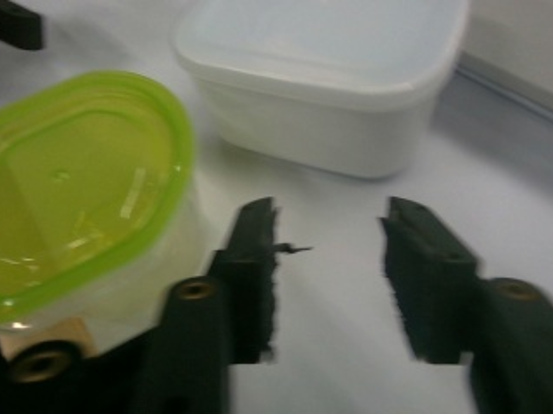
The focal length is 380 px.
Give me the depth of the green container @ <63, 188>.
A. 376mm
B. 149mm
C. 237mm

B. 149mm

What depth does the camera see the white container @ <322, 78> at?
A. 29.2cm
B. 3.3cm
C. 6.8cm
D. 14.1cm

D. 14.1cm

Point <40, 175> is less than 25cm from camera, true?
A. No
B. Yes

B. Yes

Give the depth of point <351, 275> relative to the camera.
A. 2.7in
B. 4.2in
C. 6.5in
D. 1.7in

C. 6.5in

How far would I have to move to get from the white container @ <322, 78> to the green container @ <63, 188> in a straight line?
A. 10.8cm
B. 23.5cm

A. 10.8cm

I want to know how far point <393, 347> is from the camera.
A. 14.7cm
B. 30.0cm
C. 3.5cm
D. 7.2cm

A. 14.7cm

